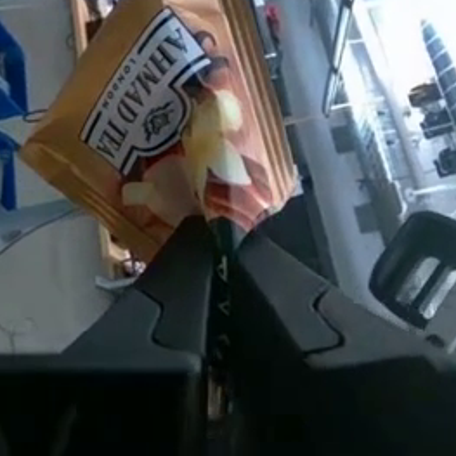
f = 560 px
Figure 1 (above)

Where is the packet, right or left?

left

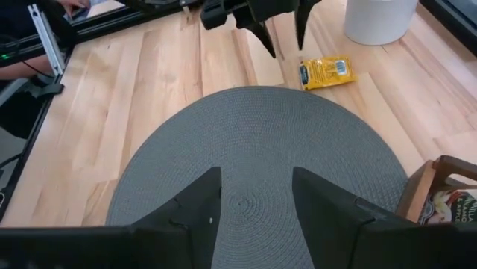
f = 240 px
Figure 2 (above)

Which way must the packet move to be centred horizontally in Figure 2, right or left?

left

